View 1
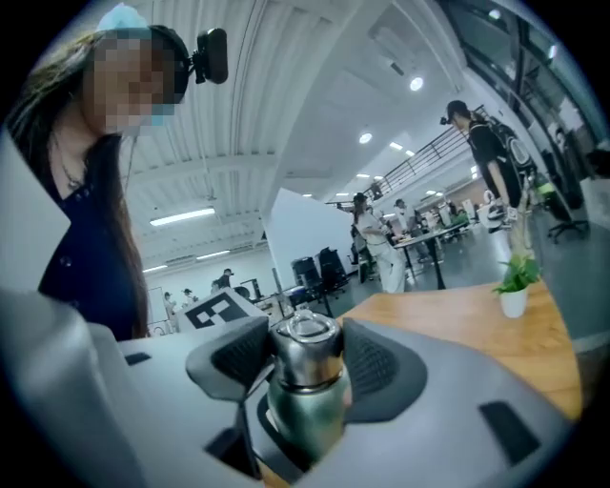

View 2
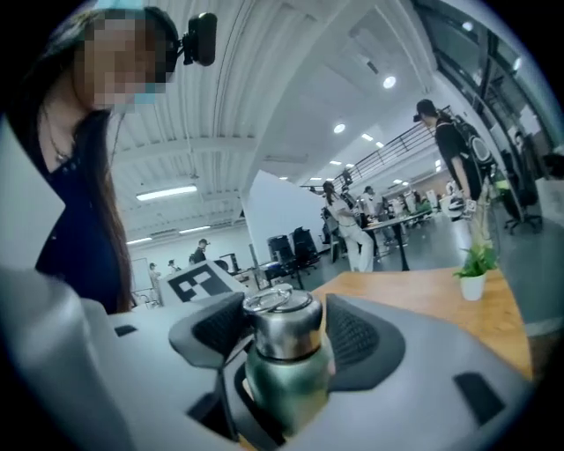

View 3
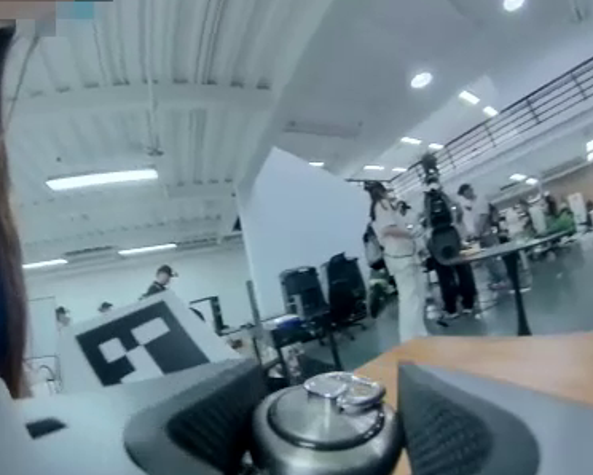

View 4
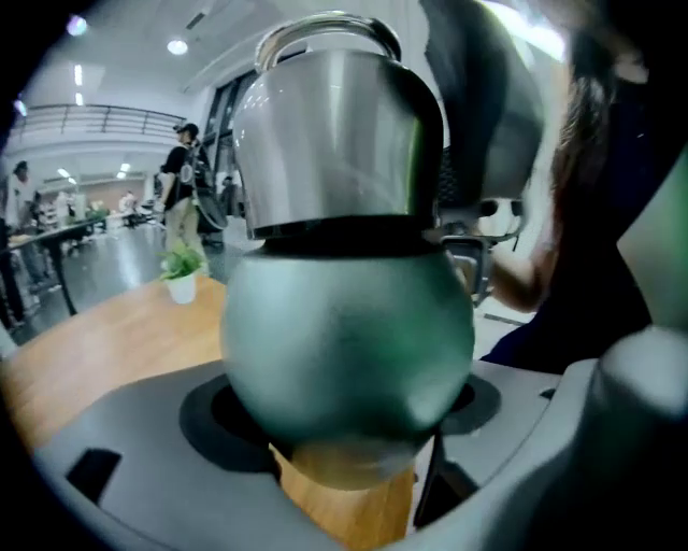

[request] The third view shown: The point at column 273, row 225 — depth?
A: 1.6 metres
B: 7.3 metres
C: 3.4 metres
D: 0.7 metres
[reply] C: 3.4 metres
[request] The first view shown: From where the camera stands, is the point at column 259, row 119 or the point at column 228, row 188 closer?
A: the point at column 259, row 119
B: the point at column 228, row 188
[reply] A: the point at column 259, row 119
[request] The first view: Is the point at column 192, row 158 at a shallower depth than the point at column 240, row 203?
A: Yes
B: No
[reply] A: Yes
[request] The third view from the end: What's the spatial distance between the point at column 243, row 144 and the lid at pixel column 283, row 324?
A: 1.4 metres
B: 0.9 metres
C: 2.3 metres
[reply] C: 2.3 metres
